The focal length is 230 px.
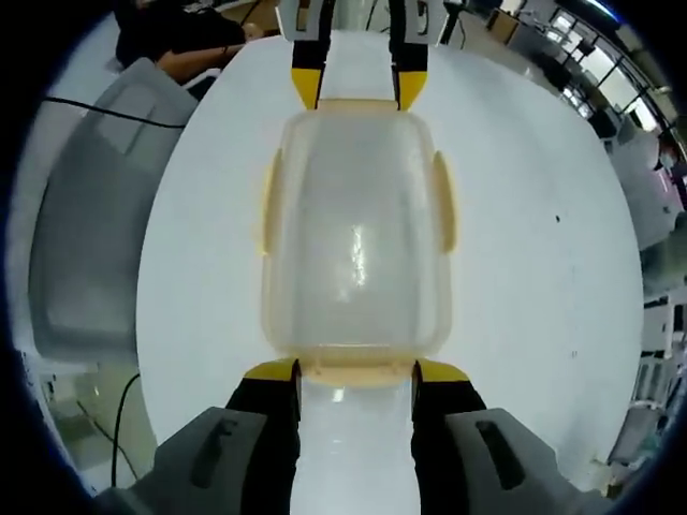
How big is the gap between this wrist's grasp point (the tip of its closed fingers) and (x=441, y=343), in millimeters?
102

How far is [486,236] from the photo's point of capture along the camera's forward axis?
0.220 meters

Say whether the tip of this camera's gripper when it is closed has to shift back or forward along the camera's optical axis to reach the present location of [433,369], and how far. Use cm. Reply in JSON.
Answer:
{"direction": "back", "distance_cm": 3.7}

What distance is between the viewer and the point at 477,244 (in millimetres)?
218

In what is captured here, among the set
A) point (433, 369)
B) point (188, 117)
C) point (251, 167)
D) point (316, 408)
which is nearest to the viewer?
point (433, 369)

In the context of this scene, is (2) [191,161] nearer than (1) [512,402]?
No

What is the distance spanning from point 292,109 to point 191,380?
0.353 metres

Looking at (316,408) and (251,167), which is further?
(251,167)

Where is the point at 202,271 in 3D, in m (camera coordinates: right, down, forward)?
(-0.156, 0.011, 0.200)

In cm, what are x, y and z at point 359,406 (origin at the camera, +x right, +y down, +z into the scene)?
(0.6, 13.4, 18.0)

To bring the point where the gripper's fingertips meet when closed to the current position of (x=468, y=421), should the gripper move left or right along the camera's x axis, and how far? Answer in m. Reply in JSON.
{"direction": "right", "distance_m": 0.027}

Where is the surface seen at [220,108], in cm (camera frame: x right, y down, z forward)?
(-20.7, -24.0, 25.2)

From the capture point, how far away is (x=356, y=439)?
172 millimetres

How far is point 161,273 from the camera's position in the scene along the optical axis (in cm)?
19.7

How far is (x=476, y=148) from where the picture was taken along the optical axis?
24.9cm

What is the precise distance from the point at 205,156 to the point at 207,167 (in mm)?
25

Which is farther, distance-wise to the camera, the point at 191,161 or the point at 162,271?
the point at 191,161

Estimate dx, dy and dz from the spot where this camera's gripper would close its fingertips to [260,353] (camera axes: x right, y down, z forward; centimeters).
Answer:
(-9.7, 3.0, 5.9)

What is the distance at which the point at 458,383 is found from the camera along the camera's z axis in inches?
2.96

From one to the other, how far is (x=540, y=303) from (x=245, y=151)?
1.342 feet

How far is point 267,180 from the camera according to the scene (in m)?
0.223

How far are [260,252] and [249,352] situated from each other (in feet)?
0.317

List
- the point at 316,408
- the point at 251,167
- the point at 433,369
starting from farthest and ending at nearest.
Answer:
the point at 251,167
the point at 316,408
the point at 433,369

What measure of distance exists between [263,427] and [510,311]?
253 mm

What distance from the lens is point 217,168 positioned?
8.92 inches

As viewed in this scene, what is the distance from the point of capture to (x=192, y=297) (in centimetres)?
19.4

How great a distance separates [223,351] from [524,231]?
36.8 cm
